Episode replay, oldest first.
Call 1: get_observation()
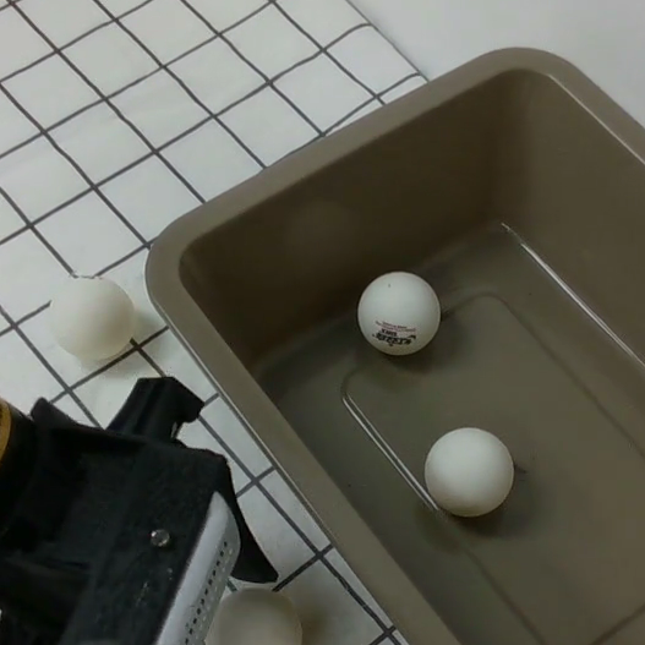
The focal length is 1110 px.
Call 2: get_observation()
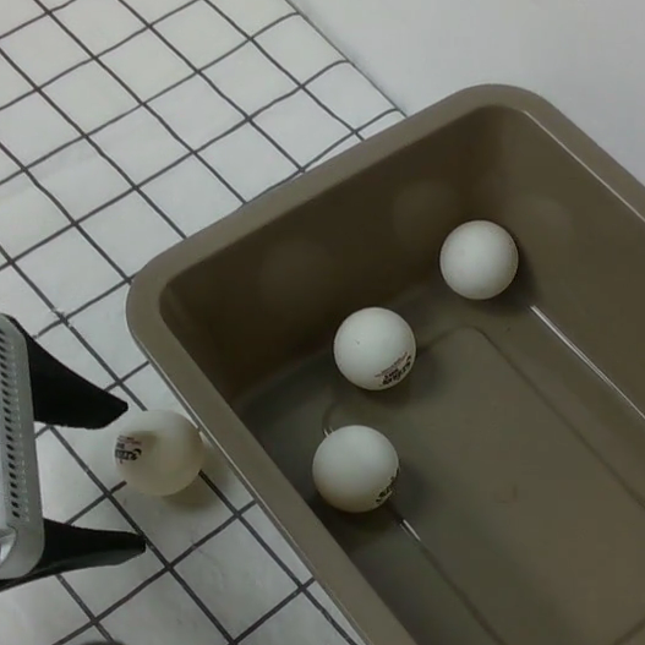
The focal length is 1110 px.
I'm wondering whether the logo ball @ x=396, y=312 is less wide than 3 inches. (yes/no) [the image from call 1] Yes
